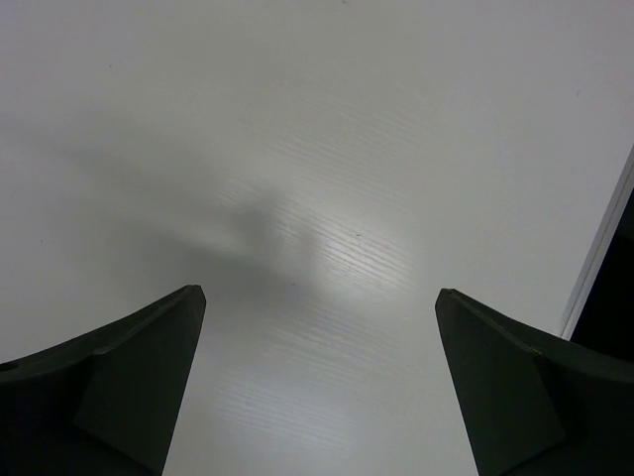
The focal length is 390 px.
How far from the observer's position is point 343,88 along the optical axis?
299mm

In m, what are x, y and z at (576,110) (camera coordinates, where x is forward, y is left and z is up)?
(0.333, -0.218, 0.114)

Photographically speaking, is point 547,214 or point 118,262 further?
point 547,214

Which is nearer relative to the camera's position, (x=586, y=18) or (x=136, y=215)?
(x=136, y=215)

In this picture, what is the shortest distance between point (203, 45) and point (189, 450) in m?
0.304

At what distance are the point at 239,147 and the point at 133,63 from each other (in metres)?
0.093

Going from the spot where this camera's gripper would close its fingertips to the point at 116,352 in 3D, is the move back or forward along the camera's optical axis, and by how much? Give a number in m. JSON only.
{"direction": "back", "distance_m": 0.061}

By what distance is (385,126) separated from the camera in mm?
306

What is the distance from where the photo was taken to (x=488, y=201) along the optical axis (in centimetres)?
32.5

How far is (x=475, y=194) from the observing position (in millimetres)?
323

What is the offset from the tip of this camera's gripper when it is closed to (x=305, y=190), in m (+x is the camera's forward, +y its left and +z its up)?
(0.151, 0.012, 0.061)

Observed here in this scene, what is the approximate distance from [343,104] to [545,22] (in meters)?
0.190

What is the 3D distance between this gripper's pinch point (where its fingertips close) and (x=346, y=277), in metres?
0.161

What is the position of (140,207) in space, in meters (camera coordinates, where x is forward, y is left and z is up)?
(0.280, 0.133, 0.025)

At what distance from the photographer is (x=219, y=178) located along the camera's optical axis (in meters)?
0.288

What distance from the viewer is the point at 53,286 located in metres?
0.274

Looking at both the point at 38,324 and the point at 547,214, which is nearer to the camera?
the point at 38,324

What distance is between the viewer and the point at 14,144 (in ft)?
0.868

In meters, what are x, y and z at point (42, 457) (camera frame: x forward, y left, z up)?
(0.066, 0.048, -0.037)

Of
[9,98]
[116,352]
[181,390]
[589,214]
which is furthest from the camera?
[589,214]

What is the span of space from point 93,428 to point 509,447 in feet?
0.307

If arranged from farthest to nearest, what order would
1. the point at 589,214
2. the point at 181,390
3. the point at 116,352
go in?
the point at 589,214, the point at 181,390, the point at 116,352

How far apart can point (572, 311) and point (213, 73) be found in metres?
0.361

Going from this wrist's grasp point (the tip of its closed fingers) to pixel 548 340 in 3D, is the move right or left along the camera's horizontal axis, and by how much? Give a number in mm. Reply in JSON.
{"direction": "right", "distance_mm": 57}

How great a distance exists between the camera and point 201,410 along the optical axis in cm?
29.7

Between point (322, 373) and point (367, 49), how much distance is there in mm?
257

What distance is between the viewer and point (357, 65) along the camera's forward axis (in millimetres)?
300
